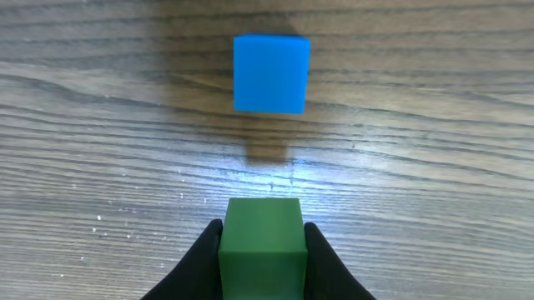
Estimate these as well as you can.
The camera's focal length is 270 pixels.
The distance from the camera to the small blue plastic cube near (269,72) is ninety-seven millimetres.
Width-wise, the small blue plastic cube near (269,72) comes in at twenty-six millimetres.
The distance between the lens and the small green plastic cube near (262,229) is eighty-five millimetres.
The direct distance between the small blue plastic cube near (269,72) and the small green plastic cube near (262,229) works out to fifty-four millimetres.
